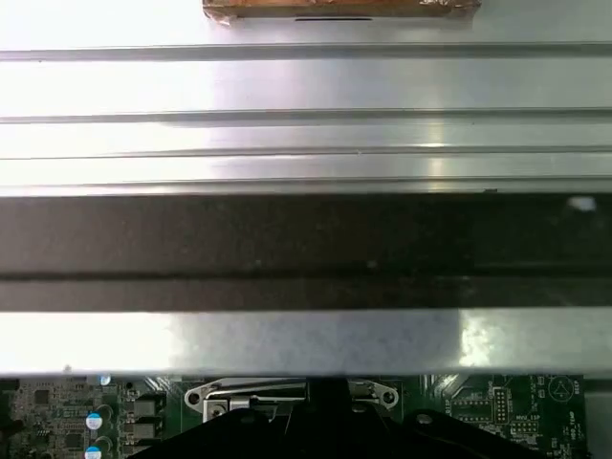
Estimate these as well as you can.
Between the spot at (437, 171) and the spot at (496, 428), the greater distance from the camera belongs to the spot at (437, 171).
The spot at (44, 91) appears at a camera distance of 21.8 centimeters.
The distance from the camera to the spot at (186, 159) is 22.0 centimeters.
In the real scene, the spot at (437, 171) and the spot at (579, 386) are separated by 13.0 centimeters, point to point.
